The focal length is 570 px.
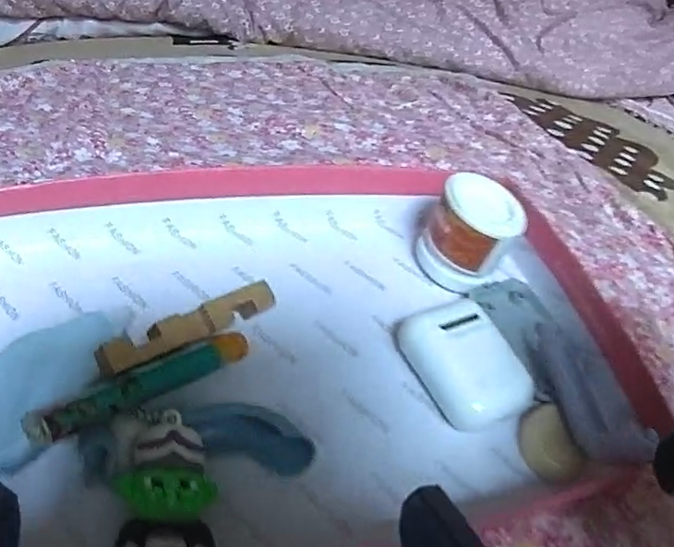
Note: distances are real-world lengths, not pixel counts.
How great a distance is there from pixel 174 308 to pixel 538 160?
0.35 metres

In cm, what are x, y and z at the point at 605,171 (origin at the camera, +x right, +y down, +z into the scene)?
(28.0, -10.9, 53.2)

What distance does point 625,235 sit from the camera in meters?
0.37

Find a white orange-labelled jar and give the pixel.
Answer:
(471,234)

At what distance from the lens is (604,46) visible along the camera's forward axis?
73.5 centimetres

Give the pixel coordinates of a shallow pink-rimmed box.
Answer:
[194, 184]

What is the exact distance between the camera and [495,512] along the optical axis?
0.19 metres

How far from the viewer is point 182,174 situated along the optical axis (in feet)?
0.81

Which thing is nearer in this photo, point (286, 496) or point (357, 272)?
point (286, 496)

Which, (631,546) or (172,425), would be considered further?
(631,546)

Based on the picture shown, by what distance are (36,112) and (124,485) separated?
33.3cm

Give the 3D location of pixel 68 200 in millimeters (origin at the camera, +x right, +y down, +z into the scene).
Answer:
(-117, -35, 229)

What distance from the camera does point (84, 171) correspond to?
289mm

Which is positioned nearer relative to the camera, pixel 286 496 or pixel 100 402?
pixel 100 402

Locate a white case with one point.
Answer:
(466, 363)

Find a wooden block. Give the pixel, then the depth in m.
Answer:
(185, 327), 0.196 m

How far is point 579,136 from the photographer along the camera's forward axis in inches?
23.93

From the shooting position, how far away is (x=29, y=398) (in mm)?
162

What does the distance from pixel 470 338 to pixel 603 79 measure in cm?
72.7

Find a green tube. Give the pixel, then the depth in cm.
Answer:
(138, 386), 16.5 cm

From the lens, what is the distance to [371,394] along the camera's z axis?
216mm

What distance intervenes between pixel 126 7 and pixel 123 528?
2.224 feet
